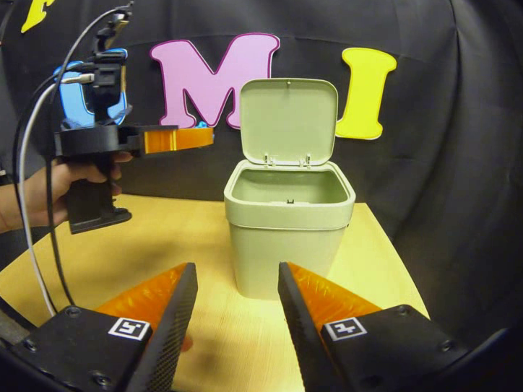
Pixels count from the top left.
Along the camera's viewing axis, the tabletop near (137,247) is 0.58 m out.
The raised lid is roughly 0.19 m across.
